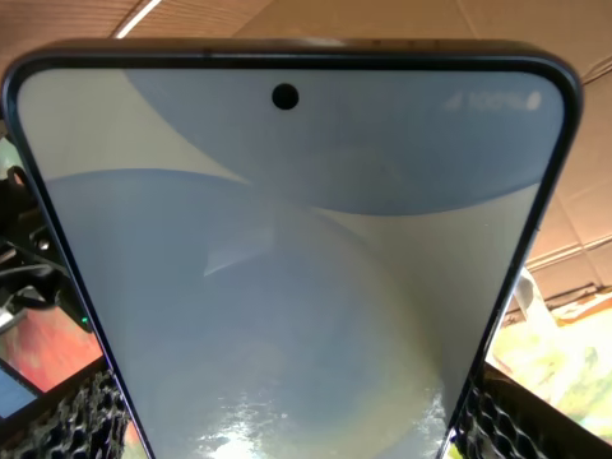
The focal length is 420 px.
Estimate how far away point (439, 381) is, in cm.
8.4
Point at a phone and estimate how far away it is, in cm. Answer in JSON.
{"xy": [292, 186], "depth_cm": 6.2}
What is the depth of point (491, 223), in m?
0.064
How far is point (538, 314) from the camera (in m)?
0.963
